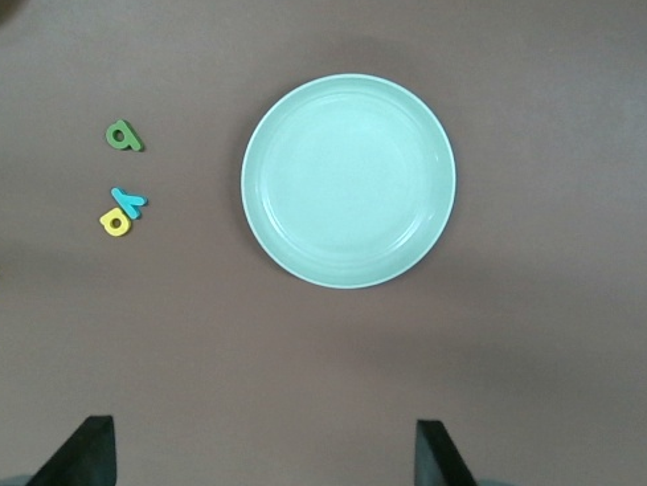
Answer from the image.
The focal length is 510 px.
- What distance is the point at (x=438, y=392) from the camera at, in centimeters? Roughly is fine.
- Roughly 55 centimeters from the viewpoint.
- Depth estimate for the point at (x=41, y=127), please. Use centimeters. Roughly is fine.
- About 48 centimeters.
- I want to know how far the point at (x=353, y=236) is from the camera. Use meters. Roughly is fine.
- Somewhere near 0.51 meters.
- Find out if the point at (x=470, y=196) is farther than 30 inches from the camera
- no
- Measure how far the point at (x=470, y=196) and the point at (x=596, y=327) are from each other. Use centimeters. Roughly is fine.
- Estimated: 20 centimeters.
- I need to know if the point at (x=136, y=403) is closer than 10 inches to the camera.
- no
